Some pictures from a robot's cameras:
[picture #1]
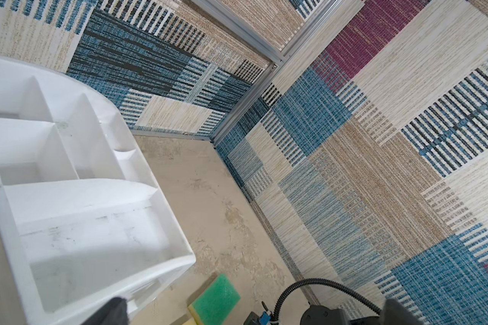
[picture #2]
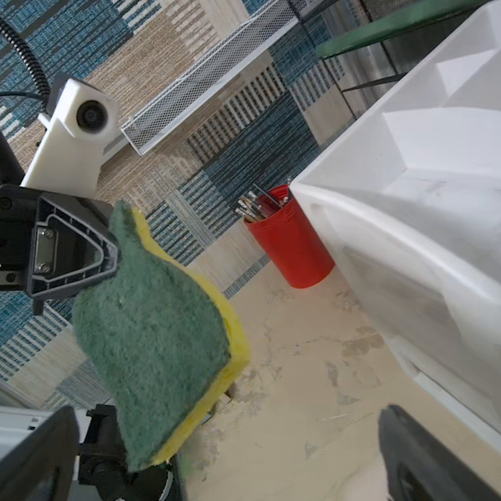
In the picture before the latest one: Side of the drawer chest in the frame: left.
